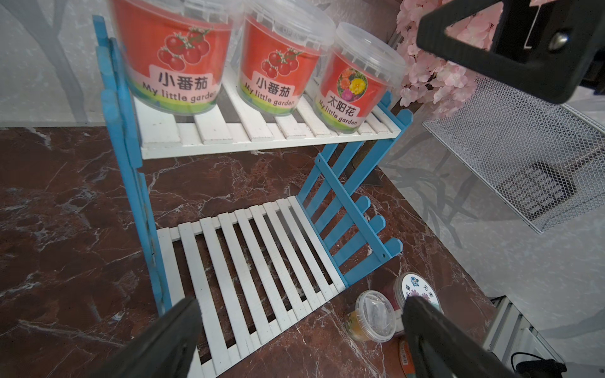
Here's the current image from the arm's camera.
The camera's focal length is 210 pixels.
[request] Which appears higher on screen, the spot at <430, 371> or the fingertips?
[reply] The fingertips.
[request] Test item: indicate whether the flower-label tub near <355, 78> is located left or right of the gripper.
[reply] Right.
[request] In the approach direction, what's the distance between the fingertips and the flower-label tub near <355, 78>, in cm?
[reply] 13cm.
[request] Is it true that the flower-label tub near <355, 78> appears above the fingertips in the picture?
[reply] Yes.
